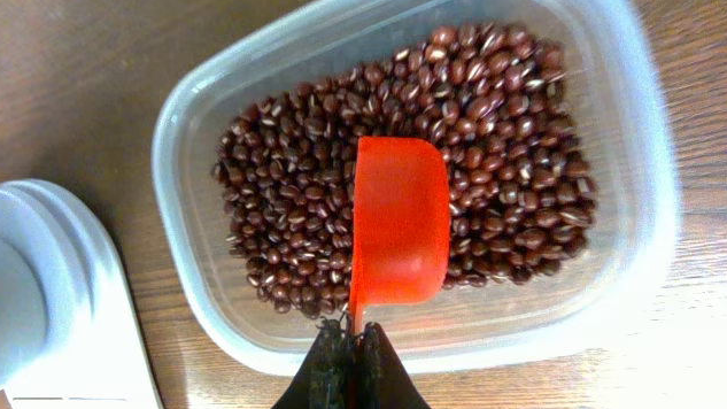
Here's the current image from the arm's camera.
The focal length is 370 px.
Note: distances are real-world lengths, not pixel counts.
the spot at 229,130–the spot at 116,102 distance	15.1 cm.
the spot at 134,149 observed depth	24.6 cm.
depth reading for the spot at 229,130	15.1 cm.
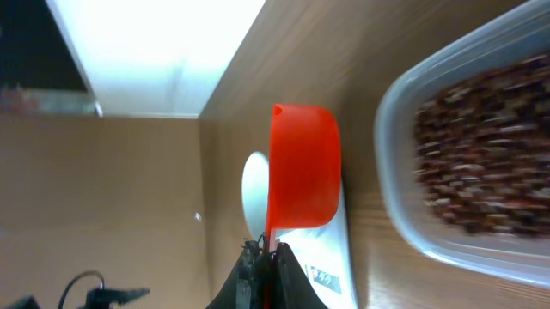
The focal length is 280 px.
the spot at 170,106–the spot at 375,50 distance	88.6 cm.
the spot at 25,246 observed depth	89.5 cm.
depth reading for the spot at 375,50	29.1 cm.
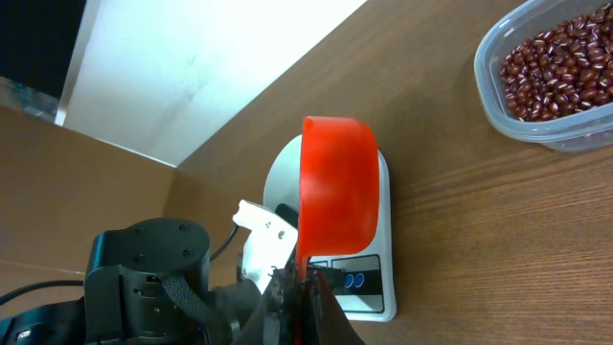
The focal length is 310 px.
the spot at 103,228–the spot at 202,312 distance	90.7 cm.
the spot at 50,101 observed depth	95.3 cm.
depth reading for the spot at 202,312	19.5 cm.
